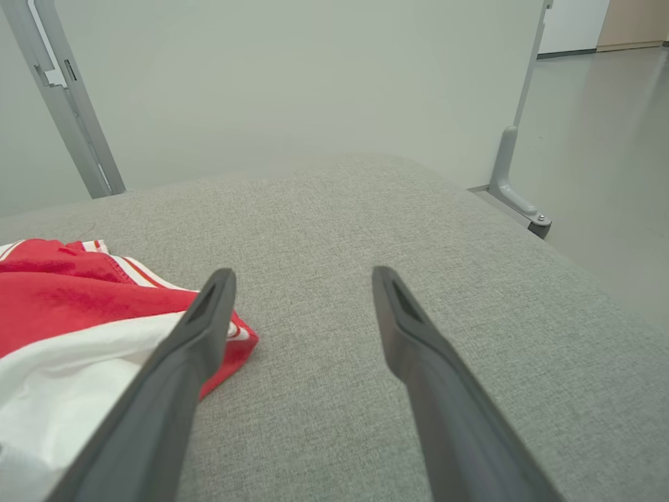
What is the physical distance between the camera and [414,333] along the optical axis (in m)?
0.085

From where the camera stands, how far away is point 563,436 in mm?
181

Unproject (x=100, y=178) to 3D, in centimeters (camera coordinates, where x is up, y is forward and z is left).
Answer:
(14.2, 61.4, 45.8)

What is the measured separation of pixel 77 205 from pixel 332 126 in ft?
1.720

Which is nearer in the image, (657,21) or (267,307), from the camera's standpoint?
(267,307)

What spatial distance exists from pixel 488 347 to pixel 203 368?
7.65 inches

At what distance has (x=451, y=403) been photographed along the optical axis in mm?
70

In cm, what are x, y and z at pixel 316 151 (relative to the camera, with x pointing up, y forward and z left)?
(22.0, 76.1, 4.0)

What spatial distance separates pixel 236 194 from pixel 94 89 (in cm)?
40.7

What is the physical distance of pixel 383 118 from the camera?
786 mm

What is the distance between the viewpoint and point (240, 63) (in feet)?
1.978

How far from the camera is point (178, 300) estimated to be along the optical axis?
0.206 metres

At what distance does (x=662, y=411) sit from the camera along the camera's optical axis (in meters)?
0.190

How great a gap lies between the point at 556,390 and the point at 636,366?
0.176 ft

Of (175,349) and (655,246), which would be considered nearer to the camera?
(175,349)

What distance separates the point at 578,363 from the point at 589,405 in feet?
0.091

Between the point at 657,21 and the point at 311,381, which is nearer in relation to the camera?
the point at 311,381

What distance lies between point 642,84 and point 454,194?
3.168 meters

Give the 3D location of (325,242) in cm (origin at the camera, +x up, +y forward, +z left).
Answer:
(0.7, 30.0, 0.9)

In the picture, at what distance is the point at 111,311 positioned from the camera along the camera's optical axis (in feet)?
0.661

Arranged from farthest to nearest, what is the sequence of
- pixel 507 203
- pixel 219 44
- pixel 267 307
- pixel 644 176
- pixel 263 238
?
pixel 644 176
pixel 507 203
pixel 219 44
pixel 263 238
pixel 267 307

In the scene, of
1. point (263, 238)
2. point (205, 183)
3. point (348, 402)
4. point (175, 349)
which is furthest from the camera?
point (205, 183)

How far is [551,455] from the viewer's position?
0.569 ft
